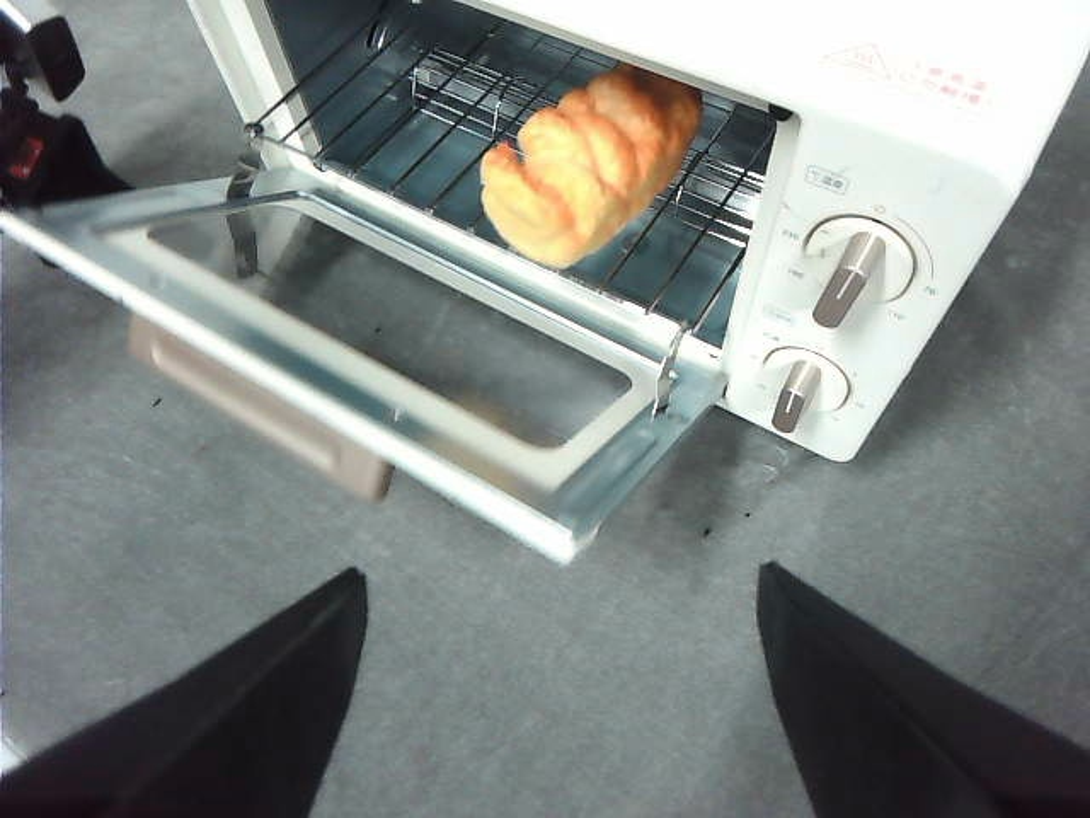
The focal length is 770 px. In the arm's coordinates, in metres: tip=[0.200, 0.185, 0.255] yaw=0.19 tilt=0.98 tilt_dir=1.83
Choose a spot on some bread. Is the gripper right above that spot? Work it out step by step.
Bread: at (607, 149)
Going straight down, the gripper lands at: (610, 806)
Offset right in the picture ≈ 0.010 m
Offset up in the picture ≈ 0.224 m
Picture right, in the arm's axes = (cos(yaw), sin(yaw)) = (cos(0.19), sin(0.19)) = (0.982, 0.189)
Picture up, in the arm's axes = (-sin(yaw), cos(yaw)) = (-0.189, 0.982)
Move = offset right × picture right + offset up × picture up = 0.010 × (0.982, 0.189) + 0.224 × (-0.189, 0.982) = (-0.033, 0.222) m
New position = tip + move = (0.200, 0.185) + (-0.033, 0.222) = (0.167, 0.407) m
Length of the move = √((-0.033)² + 0.222²) = 0.224 m
Lined up (within 0.02 m)? 0.224 ≥ 0.02, so no
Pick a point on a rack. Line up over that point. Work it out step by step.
Rack: at (402, 106)
Going straight down, the gripper lands at: (610, 806)
Offset right in the picture ≈ -0.117 m
Offset up in the picture ≈ 0.386 m
Picture right, in the arm's axes = (cos(yaw), sin(yaw)) = (cos(0.19), sin(0.19)) = (0.982, 0.189)
Picture up, in the arm's axes = (-sin(yaw), cos(yaw)) = (-0.189, 0.982)
Move = offset right × picture right + offset up × picture up = -0.117 × (0.982, 0.189) + 0.386 × (-0.189, 0.982) = (-0.188, 0.357) m
New position = tip + move = (0.200, 0.185) + (-0.188, 0.357) = (0.012, 0.542) m
Length of the move = √((-0.188)² + 0.357²) = 0.403 m
Lined up before the move (within 0.02 m)? 0.403 ≥ 0.02, so no
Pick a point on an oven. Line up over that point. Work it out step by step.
Oven: at (331, 290)
Going straight down, the gripper lands at: (610, 806)
Offset right in the picture ≈ -0.158 m
Offset up in the picture ≈ 0.274 m
Picture right, in the arm's axes = (cos(yaw), sin(yaw)) = (cos(0.19), sin(0.19)) = (0.982, 0.189)
Picture up, in the arm's axes = (-sin(yaw), cos(yaw)) = (-0.189, 0.982)
Move = offset right × picture right + offset up × picture up = -0.158 × (0.982, 0.189) + 0.274 × (-0.189, 0.982) = (-0.207, 0.239) m
New position = tip + move = (0.200, 0.185) + (-0.207, 0.239) = (-0.007, 0.424) m
Length of the move = √((-0.207)² + 0.239²) = 0.316 m
Lined up before the move (within 0.02 m)? 0.316 ≥ 0.02, so no
